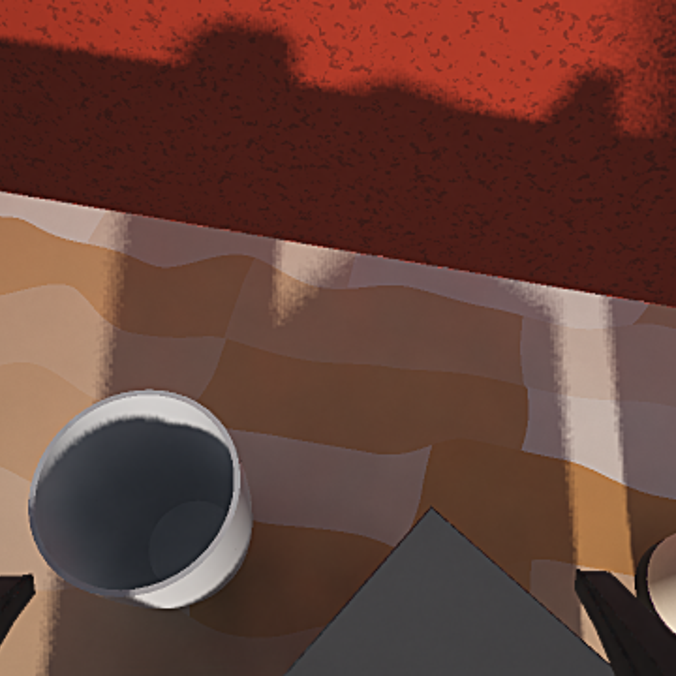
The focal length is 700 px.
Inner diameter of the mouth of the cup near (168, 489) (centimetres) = 6.7 centimetres
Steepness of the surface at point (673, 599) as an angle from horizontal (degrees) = 90°
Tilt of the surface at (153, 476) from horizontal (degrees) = 80°
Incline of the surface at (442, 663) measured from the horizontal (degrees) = 0°
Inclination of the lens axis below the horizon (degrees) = 63°
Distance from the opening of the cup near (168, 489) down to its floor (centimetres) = 10.3 centimetres
